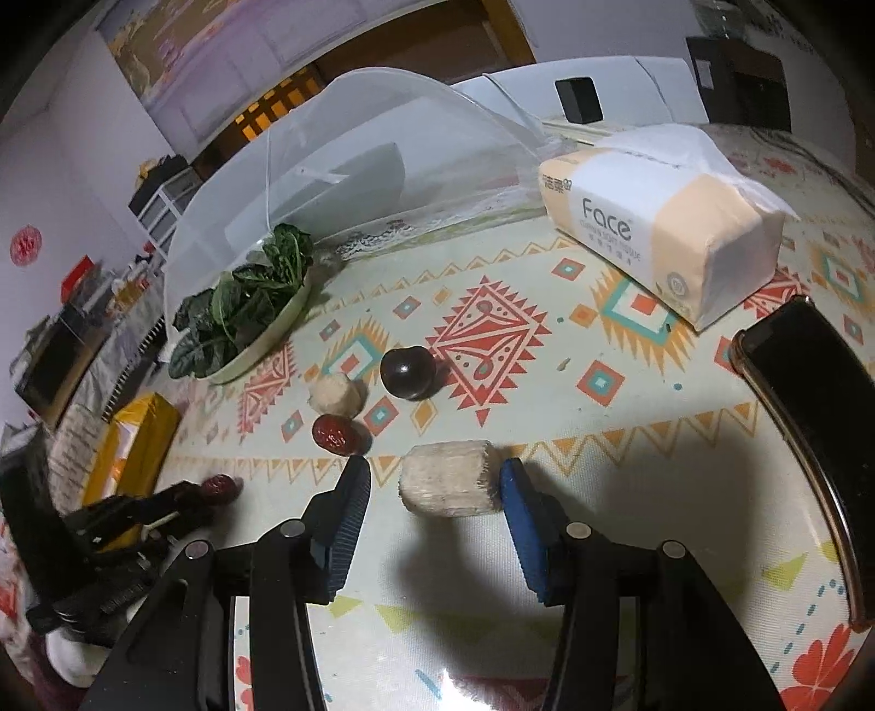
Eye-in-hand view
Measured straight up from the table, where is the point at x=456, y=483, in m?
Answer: 0.023 metres
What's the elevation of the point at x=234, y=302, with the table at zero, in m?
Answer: 0.058 metres
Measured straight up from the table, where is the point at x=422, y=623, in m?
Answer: 0.000 metres
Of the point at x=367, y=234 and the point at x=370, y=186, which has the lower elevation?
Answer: The point at x=367, y=234
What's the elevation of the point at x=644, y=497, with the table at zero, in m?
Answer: 0.000 metres
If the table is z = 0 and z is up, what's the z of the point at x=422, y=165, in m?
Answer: 0.063 metres
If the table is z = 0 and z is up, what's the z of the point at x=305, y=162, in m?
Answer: 0.116 metres
